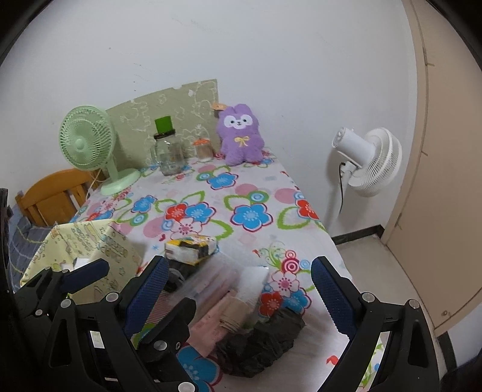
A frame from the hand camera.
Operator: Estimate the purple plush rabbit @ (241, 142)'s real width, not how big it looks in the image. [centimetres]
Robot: 12.1
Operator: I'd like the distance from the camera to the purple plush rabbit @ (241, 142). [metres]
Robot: 0.535
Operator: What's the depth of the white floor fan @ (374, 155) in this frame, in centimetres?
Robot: 51.7
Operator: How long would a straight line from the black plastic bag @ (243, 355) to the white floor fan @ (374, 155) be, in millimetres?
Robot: 691
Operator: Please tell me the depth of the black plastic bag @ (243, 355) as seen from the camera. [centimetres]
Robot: 13.8
